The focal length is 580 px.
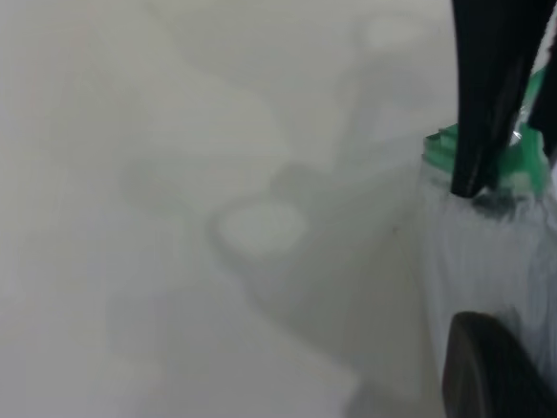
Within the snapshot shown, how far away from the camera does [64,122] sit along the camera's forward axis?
37.9cm

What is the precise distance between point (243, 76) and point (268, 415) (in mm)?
221

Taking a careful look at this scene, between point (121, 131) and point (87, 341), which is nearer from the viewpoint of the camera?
point (87, 341)

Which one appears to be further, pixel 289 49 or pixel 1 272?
pixel 289 49

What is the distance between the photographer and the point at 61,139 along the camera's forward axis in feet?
1.218

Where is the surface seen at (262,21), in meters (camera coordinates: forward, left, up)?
(0.419, 0.011, 0.133)

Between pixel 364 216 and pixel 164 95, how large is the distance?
0.158 metres

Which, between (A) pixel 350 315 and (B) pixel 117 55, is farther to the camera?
(B) pixel 117 55

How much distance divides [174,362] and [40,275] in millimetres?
93

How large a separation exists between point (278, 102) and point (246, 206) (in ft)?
0.264

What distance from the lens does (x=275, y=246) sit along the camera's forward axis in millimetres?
321

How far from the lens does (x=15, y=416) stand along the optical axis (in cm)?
28.0

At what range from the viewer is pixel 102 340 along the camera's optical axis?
298 mm

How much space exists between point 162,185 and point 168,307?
79mm

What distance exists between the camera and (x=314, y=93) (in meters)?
0.380

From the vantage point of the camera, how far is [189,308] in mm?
304

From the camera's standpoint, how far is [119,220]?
33.6cm

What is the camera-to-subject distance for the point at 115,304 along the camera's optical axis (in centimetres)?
30.8

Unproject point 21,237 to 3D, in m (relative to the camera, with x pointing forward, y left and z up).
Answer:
(0.334, 0.146, -0.016)

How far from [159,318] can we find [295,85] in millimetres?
175

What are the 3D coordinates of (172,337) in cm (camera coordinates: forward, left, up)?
(29.6, 5.4, -6.5)
